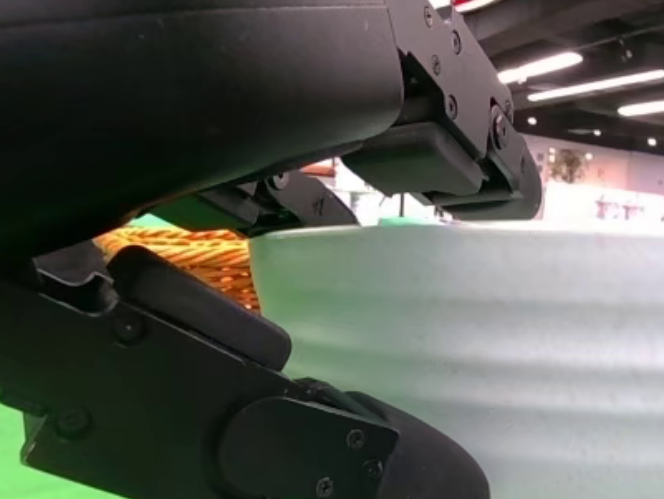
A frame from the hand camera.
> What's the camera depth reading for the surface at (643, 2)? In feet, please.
The z-distance from the camera to the surface at (643, 2) is 18.0 ft.
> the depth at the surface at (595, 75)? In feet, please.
The surface at (595, 75) lies at roughly 20.0 ft from the camera.
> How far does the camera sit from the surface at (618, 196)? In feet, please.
The range from the camera to the surface at (618, 196) is 20.3 ft.
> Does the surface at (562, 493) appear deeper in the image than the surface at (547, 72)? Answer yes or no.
no
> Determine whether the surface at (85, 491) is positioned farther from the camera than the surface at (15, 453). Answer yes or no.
no
